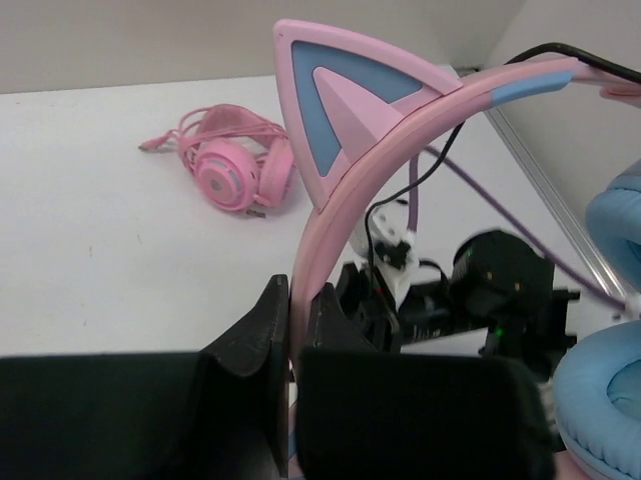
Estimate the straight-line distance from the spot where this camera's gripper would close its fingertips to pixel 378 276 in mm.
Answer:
199

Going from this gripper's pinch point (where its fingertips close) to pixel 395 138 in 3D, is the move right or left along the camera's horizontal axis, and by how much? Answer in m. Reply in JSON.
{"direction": "right", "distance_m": 0.027}

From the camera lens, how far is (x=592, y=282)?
0.696 m

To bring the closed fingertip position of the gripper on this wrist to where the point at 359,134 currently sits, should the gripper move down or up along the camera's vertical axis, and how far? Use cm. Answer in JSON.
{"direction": "up", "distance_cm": 4.8}

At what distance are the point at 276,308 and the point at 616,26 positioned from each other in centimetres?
86.3

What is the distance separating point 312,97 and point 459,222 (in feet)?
2.098

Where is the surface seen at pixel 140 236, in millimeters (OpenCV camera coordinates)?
(-261, -10, 569)

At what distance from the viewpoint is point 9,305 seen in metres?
0.490

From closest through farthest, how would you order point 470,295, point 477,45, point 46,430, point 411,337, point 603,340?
point 46,430, point 603,340, point 470,295, point 411,337, point 477,45

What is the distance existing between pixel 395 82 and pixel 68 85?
0.753 metres

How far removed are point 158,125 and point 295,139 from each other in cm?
64.2

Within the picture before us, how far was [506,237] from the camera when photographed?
32.1 centimetres

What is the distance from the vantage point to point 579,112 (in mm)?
765

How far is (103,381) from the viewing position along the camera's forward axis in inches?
1.29

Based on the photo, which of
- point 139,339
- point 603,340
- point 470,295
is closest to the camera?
point 603,340

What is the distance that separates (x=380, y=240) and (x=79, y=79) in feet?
2.115

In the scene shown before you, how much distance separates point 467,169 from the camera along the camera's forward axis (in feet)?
2.524

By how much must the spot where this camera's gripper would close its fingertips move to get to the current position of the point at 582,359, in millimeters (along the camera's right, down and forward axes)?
(121, 34, 21)

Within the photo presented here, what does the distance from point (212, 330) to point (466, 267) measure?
1.145 feet

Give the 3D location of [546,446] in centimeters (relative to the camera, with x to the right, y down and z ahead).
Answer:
(1.7, 1.6, 3.0)

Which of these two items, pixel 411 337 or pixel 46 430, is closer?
pixel 46 430

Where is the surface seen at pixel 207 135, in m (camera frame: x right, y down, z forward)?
(-0.166, -0.159, 0.577)

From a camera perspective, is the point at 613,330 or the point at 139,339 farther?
the point at 139,339

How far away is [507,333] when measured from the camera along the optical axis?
34.7cm

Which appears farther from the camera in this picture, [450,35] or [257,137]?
[450,35]

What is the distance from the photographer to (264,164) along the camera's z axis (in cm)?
56.1

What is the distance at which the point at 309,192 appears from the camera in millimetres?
119
